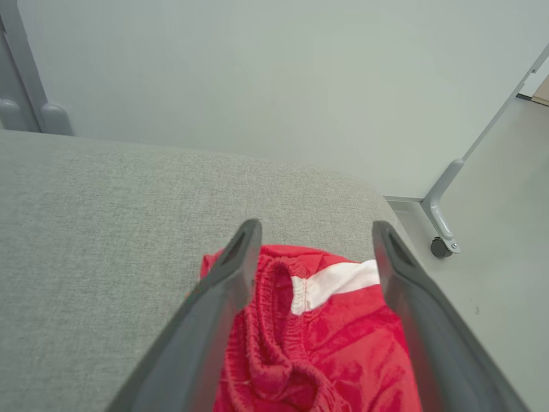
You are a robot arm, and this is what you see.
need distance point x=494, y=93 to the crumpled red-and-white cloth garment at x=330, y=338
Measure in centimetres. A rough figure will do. 74
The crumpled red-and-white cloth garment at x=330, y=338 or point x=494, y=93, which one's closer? crumpled red-and-white cloth garment at x=330, y=338
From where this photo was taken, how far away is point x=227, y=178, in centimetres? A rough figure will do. 31
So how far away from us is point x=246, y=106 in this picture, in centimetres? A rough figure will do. 58
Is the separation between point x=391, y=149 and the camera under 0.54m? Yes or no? No
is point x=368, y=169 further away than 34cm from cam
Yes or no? Yes
